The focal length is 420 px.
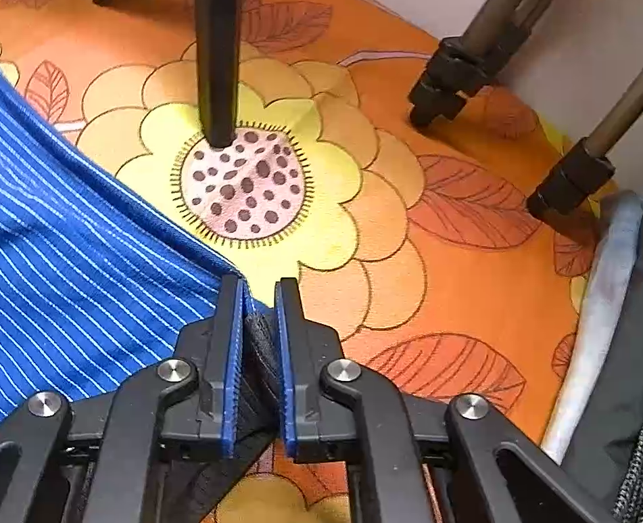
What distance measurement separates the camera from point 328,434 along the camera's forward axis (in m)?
0.073

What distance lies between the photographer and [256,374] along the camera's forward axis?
127 millimetres

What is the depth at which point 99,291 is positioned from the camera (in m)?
0.124

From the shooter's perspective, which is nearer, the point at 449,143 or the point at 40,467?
the point at 40,467

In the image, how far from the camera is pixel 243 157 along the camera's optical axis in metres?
0.165

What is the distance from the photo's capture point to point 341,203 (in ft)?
0.559

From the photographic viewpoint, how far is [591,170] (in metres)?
0.170

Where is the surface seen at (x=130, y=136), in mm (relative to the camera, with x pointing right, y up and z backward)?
(-78, 50, -153)

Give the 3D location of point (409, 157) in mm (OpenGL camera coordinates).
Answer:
(43, 48, -193)

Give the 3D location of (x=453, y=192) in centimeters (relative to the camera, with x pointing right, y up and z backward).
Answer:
(6.4, 3.1, -19.3)

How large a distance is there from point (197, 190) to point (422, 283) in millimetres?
97

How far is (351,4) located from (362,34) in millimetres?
34

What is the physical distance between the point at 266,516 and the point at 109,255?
0.338 feet

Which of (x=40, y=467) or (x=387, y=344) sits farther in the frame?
(x=387, y=344)

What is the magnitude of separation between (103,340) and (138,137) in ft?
0.280

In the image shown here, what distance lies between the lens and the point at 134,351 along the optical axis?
121 millimetres

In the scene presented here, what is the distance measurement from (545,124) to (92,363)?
11.34 inches

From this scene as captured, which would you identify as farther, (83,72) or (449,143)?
(449,143)

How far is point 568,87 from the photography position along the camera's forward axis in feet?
0.736

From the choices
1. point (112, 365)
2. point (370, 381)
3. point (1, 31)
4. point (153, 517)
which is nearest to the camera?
point (153, 517)

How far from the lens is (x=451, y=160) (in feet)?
0.661

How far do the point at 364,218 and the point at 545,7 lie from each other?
6.54 inches

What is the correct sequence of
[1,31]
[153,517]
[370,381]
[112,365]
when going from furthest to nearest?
[1,31], [112,365], [370,381], [153,517]
